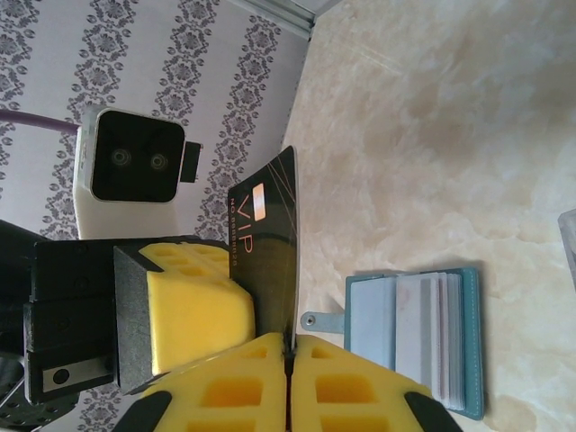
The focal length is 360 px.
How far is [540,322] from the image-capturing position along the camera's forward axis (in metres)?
0.220

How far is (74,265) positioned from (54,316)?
0.072 ft

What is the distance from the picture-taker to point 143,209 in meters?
0.177

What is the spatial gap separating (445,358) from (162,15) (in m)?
0.706

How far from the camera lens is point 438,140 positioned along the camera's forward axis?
0.328 meters

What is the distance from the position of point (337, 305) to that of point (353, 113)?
9.88 inches

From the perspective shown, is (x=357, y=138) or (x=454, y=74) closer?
(x=454, y=74)

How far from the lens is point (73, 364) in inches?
5.96

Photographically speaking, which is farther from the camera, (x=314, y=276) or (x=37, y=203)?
(x=37, y=203)

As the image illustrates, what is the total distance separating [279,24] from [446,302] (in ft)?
2.197

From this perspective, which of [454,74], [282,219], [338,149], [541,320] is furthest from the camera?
[338,149]

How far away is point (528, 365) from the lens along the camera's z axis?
22.1 centimetres

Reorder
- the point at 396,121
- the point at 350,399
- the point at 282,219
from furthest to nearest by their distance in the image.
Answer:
the point at 396,121 → the point at 282,219 → the point at 350,399

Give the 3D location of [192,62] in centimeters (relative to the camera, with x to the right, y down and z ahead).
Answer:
(-18.5, -30.4, 67.9)

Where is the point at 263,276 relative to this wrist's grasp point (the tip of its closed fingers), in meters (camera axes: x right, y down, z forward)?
(-0.008, -0.018, 0.016)

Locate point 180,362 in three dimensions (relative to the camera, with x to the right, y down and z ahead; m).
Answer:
(-0.036, 0.047, 0.116)

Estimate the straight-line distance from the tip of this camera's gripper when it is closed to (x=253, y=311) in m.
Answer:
0.027

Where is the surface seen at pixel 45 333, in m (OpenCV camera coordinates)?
(-0.099, 0.046, 0.143)

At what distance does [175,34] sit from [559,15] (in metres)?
0.610

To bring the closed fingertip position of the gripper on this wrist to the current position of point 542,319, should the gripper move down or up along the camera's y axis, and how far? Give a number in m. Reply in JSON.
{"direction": "down", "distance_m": 0.027}

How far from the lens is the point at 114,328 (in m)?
0.158

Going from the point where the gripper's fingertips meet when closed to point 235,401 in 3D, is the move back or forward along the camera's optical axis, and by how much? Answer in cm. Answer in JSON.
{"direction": "back", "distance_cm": 2.1}

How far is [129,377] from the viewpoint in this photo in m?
0.137

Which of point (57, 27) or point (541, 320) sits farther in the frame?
point (57, 27)

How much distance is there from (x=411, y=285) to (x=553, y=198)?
0.394 ft

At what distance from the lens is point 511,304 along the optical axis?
0.238 metres

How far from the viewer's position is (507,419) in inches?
8.88
